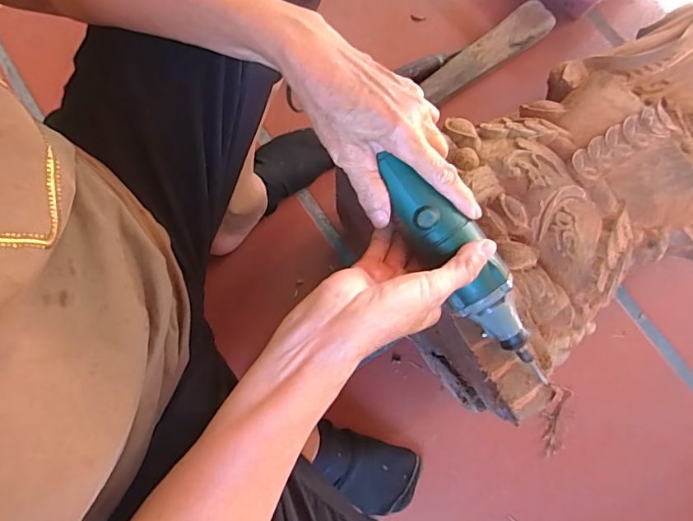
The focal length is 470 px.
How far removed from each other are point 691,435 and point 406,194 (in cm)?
50.1

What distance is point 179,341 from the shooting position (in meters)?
0.359

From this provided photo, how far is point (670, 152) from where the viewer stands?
44.5cm

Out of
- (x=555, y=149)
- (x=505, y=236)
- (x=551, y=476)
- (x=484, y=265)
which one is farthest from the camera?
(x=551, y=476)

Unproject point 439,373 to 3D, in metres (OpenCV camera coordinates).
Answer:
(0.108, 0.132, 0.542)

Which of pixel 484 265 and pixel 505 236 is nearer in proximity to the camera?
pixel 484 265

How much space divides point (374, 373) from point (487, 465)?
17.6 cm

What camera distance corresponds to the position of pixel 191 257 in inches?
16.21

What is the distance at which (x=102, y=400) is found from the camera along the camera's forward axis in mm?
244

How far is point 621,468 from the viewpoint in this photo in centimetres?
55.6

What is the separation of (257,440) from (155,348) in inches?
3.62

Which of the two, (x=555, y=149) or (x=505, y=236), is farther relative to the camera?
(x=555, y=149)

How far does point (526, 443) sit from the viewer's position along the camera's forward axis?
57.5cm

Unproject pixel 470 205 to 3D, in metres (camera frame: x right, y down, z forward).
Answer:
(0.089, -0.039, 0.335)

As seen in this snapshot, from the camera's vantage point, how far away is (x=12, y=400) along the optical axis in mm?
203

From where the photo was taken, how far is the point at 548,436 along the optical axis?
573 mm

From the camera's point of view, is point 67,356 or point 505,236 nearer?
point 67,356

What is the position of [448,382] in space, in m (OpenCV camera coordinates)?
(0.116, 0.137, 0.526)

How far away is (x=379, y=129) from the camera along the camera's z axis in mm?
302

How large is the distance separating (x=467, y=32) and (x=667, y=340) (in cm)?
50.9

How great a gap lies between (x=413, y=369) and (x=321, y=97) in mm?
398

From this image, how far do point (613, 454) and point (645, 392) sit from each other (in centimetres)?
8.7

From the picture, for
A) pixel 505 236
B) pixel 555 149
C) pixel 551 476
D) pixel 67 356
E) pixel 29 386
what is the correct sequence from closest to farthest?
pixel 29 386 < pixel 67 356 < pixel 505 236 < pixel 555 149 < pixel 551 476
